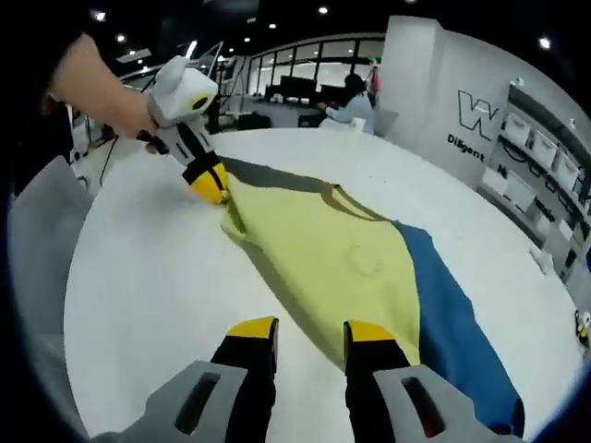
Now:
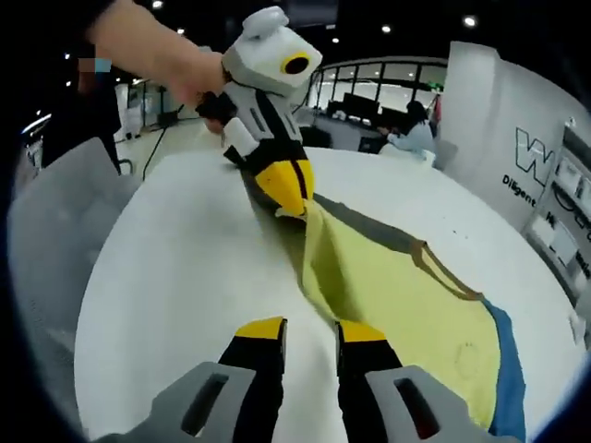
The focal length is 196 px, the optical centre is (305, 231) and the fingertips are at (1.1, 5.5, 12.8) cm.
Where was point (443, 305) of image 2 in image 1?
[351, 230]
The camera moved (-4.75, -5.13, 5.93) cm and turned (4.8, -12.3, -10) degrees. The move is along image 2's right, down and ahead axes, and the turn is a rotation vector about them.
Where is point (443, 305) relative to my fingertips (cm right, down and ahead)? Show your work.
In image 1: (351, 230)
Lens distortion: too large to triangulate
Depth ≈ 16.2 cm
Right of the camera ≈ 14.9 cm
Down from the camera ≈ 8.0 cm
Offset = (right, down, depth) − fingertips = (14.9, 8.0, 16.2) − (1.1, 5.5, 12.8) = (13.8, 2.5, 3.4) cm
Between the fingers? no
